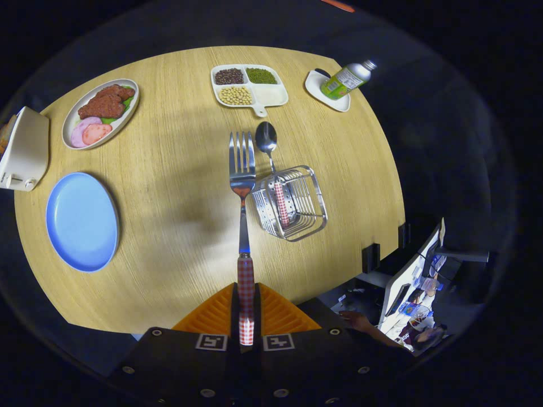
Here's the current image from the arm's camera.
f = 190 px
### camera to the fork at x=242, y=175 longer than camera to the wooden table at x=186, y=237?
no

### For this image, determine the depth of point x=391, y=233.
17.5 inches

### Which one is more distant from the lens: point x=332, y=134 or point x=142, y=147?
point x=332, y=134

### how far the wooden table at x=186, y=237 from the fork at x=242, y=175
7.0 inches

